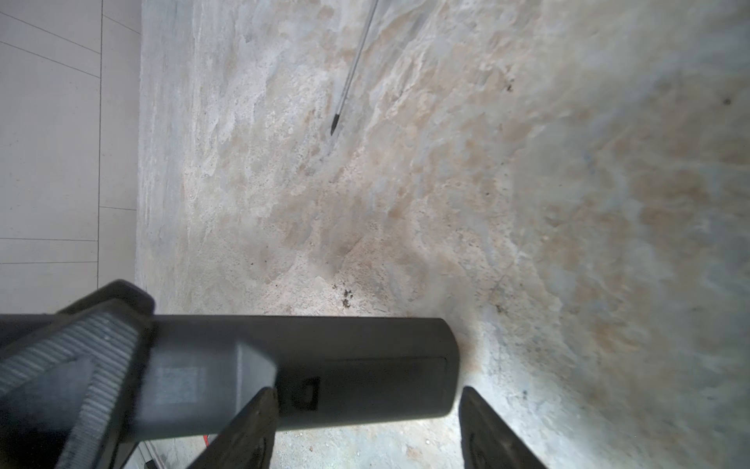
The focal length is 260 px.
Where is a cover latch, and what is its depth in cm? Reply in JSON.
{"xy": [306, 394], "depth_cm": 10.0}
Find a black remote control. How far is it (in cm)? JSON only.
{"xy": [324, 366], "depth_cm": 10.1}
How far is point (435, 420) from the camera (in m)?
0.133
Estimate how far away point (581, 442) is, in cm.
9.8
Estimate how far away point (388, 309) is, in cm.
15.0
